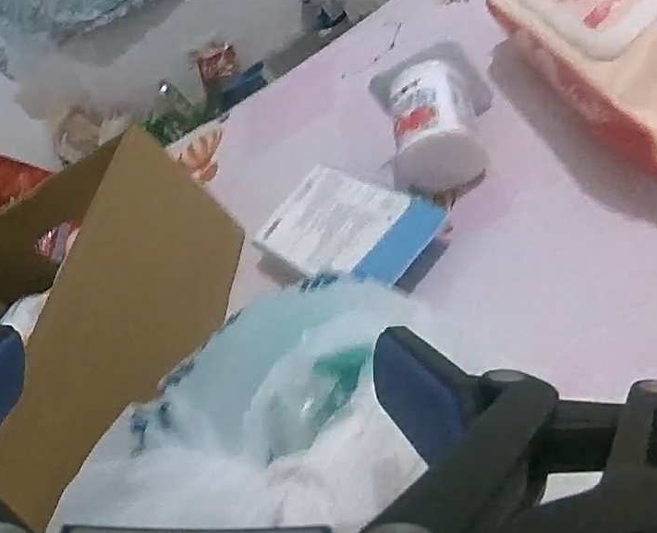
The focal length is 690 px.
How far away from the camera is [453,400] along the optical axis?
0.110 metres

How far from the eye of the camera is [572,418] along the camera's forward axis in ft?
0.311

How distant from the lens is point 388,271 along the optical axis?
39.5 centimetres

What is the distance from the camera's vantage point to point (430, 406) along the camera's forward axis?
117 millimetres

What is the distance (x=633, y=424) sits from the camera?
8.9 cm

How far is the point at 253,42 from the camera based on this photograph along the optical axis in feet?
5.675

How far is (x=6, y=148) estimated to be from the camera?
5.774 feet
